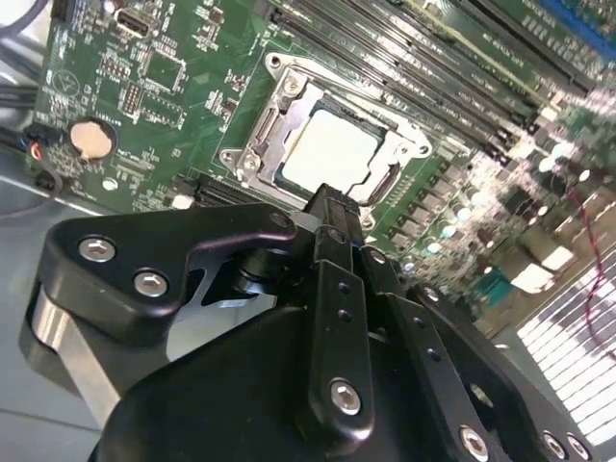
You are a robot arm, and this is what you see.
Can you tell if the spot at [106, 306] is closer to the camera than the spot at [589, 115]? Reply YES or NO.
YES
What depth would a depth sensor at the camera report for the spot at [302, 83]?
The depth is 18.8 cm.
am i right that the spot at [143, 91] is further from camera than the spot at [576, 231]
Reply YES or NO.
NO
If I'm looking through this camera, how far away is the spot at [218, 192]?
Roughly 21.8 cm.
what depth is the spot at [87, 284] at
Its depth is about 6.6 cm.
